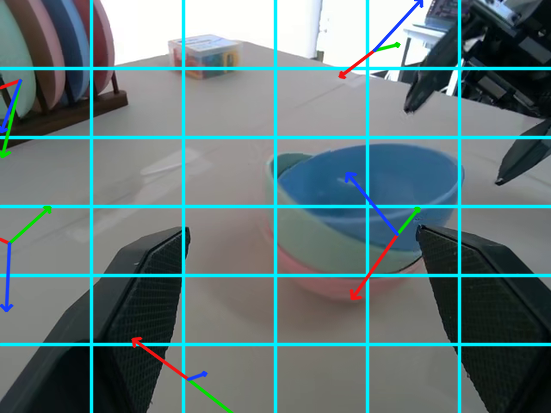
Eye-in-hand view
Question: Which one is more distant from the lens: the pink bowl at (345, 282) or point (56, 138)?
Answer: point (56, 138)

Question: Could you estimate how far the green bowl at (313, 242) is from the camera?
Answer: 21.0 centimetres

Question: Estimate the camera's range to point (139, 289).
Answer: 6.7 centimetres

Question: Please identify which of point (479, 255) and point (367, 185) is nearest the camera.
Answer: point (479, 255)

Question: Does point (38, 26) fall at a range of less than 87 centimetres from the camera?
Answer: yep

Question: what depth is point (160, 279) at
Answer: 7.8 centimetres

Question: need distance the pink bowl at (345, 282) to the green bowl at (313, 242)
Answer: 3.7 centimetres

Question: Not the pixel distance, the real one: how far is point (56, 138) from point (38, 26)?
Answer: 14.2 centimetres

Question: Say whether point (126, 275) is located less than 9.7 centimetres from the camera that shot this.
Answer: yep

